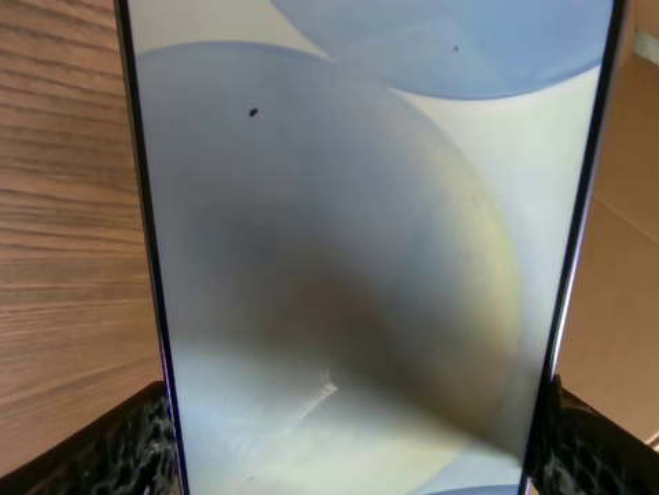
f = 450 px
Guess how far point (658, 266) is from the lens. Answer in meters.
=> Point (658, 266) sits about 0.67 m away.
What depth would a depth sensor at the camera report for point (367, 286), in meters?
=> Around 0.08 m.
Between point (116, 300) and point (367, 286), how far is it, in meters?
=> Estimated: 0.27 m.
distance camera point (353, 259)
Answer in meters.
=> The depth is 0.08 m.
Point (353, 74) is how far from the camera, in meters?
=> Point (353, 74) sits about 0.07 m away.
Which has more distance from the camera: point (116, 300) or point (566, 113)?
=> The farther one is point (116, 300).
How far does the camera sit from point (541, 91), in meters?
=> Estimated at 0.07 m.
